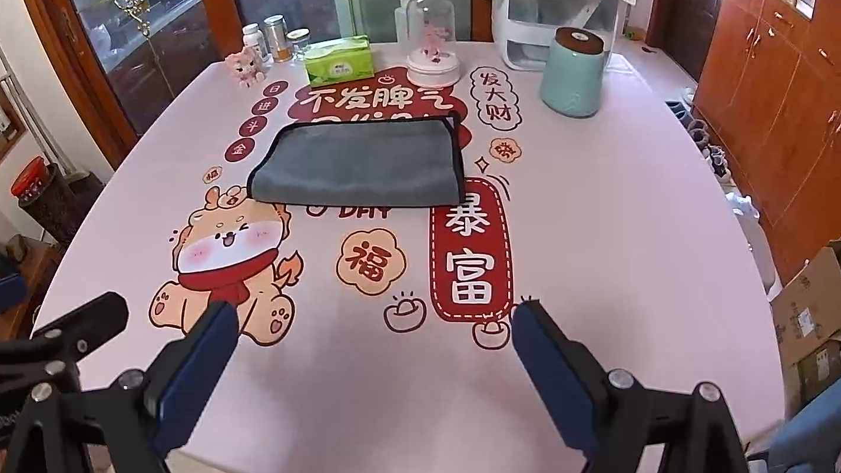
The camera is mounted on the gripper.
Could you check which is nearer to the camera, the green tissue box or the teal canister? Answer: The teal canister is in front.
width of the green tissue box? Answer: Close to 13.1 cm.
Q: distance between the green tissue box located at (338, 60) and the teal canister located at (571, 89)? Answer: That's roughly 43.7 cm.
